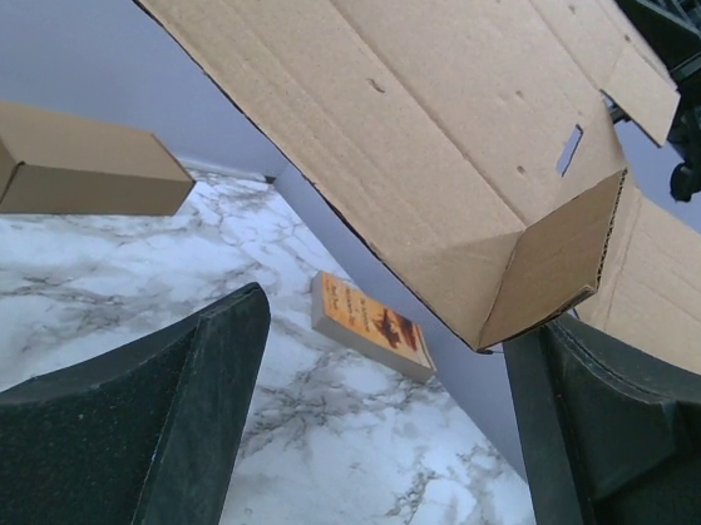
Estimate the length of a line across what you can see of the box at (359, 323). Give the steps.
True size ≈ 18.6 cm
Edges: (312, 296), (433, 365)
Size in pixels = √((433 - 312)² + (365 - 296)²) = 139 px
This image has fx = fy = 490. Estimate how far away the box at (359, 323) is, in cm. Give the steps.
Distance = focal length × true size / size in pixels = 490 × 18.6 / 139 = 65.6 cm
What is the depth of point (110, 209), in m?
0.484
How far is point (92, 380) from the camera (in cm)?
7.5
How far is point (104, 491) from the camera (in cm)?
6.8
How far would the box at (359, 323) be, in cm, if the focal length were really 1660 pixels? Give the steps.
Distance = focal length × true size / size in pixels = 1660 × 18.6 / 139 = 222.1 cm
